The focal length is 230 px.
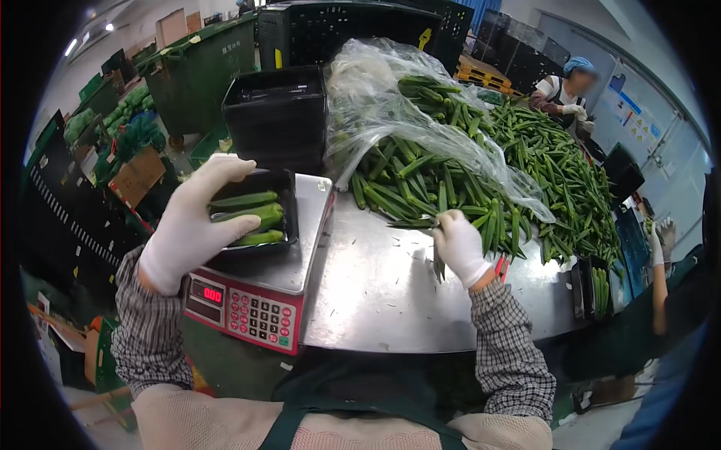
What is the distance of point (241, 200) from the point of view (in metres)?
0.341

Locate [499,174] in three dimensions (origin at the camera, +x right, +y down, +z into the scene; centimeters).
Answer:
(34.2, -13.8, 52.2)

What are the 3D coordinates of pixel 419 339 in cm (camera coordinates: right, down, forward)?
(9.1, 20.6, 37.6)

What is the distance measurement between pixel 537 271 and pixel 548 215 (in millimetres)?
167

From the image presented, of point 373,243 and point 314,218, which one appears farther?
point 373,243

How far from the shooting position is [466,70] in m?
3.421

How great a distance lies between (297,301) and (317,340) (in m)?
0.103

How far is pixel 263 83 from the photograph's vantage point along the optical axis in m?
0.404

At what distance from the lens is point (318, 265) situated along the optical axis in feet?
1.427

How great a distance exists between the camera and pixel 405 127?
0.481 metres

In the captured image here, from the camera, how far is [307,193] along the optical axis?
1.271 ft

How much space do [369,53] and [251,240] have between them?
481mm

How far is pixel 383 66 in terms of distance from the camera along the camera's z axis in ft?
1.457

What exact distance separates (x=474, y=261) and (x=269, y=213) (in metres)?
0.324

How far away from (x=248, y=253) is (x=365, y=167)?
332 millimetres

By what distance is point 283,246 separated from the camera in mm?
335

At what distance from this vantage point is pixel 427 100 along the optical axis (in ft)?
1.802

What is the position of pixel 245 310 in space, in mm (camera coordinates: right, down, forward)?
(-197, 132, 310)

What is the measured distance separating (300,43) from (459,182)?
777 mm
